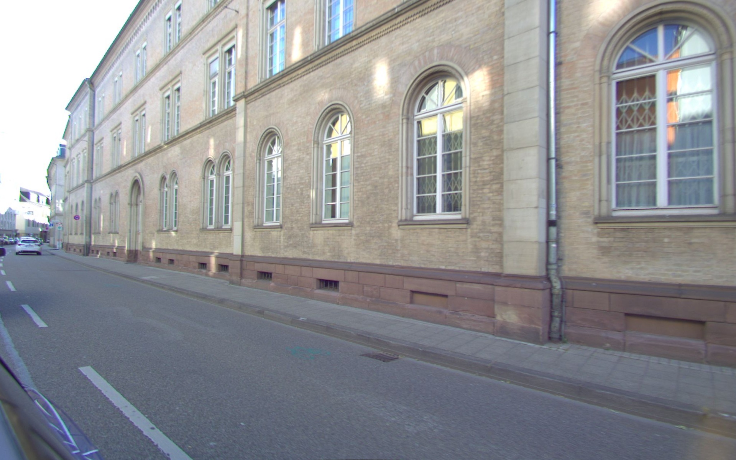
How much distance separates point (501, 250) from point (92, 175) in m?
35.5

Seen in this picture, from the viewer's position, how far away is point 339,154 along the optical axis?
30.2 ft

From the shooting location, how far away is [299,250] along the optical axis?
32.4 ft

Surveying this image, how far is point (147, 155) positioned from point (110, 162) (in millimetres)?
9370

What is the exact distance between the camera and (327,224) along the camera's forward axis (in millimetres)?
9041

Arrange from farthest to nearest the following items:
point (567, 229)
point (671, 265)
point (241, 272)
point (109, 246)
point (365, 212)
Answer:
1. point (109, 246)
2. point (241, 272)
3. point (365, 212)
4. point (567, 229)
5. point (671, 265)

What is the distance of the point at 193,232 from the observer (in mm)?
15779

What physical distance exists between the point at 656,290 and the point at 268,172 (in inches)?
388

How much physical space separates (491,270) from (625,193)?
2179 mm

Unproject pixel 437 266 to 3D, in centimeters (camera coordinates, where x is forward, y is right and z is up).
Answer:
(691, 135, -67)

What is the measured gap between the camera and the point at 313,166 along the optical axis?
955 centimetres

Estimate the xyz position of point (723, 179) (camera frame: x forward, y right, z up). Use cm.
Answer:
(483, 456, 61)

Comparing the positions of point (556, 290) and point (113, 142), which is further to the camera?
point (113, 142)

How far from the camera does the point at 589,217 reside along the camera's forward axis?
552cm

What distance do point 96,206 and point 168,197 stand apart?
17.4 meters

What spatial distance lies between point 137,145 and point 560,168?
80.1 feet

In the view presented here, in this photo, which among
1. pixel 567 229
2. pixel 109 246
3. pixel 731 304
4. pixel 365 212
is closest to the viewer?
pixel 731 304

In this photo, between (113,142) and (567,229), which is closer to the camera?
(567,229)

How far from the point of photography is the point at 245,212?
12.0m

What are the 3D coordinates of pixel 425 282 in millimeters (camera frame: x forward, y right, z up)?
(6950, 1152, -951)

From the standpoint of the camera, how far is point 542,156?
558cm

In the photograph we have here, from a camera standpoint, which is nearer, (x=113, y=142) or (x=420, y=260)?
(x=420, y=260)

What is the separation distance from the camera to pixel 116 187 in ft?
83.9
